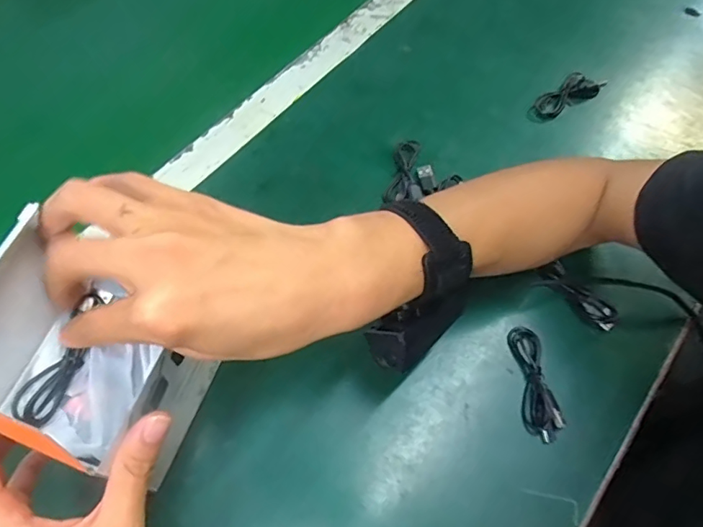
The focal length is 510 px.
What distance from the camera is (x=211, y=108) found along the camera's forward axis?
1026mm

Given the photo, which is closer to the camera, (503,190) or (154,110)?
(503,190)

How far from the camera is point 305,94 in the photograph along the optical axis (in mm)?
517

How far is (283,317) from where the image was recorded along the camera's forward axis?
238 mm

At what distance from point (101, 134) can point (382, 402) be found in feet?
2.510

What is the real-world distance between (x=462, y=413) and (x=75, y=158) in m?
0.800

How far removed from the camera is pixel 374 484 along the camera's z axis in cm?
34.4

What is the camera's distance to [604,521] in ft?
1.217

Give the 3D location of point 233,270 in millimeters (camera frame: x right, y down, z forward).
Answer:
(-54, 3, 227)

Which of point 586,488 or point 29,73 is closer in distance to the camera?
point 586,488

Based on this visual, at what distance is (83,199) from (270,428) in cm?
20.3

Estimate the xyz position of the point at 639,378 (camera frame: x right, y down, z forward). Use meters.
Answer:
(0.211, 0.084, 0.384)

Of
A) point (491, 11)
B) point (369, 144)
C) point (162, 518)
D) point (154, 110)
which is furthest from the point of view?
point (154, 110)

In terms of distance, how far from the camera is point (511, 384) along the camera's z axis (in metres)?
0.382

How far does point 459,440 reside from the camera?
36.0 cm

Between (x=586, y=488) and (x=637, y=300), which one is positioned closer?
(x=586, y=488)

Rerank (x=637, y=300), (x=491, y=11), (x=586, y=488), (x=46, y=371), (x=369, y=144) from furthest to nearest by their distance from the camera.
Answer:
(x=491, y=11)
(x=369, y=144)
(x=637, y=300)
(x=586, y=488)
(x=46, y=371)

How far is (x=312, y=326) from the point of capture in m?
0.250

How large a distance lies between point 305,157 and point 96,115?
0.586 metres

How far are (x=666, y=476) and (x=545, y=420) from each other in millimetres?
77

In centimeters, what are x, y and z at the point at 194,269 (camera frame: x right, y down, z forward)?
(-6.9, 0.3, 21.8)

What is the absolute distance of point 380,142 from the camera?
481mm

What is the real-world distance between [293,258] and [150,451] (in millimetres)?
123
